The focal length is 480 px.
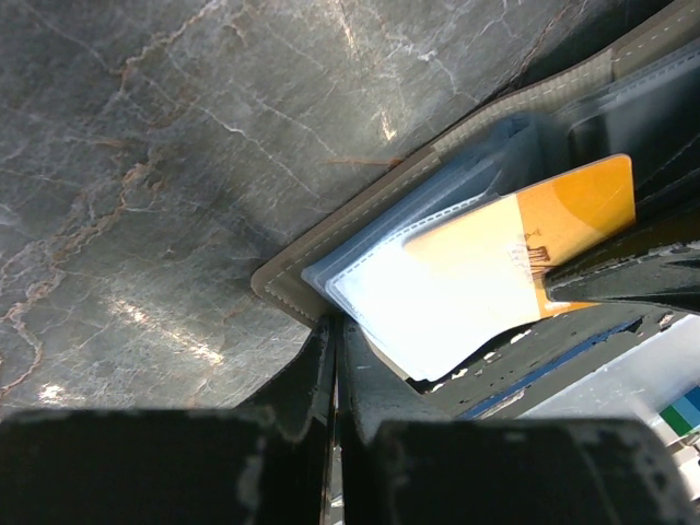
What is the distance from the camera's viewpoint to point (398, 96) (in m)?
0.102

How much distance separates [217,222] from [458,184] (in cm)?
5.7

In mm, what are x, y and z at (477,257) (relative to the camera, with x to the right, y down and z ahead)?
(35, -1, 132)

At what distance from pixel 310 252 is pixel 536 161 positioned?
0.203 ft

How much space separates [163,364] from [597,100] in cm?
13.5

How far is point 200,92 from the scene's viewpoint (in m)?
0.084

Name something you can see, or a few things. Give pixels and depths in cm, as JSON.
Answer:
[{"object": "card", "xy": [571, 202], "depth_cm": 11.9}]

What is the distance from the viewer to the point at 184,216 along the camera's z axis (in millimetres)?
102

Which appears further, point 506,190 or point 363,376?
point 506,190

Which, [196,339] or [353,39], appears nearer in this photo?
[353,39]

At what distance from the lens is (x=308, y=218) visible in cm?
11.7

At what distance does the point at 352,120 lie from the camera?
4.01 inches

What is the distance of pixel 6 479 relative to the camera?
0.030 m

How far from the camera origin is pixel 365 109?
0.101 meters

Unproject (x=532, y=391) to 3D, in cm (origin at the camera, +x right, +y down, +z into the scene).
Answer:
(11.1, 7.8, 29.0)

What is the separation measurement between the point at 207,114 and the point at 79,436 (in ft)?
0.225

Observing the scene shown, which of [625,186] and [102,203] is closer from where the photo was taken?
[102,203]

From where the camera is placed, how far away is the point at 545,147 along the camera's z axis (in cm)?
12.0
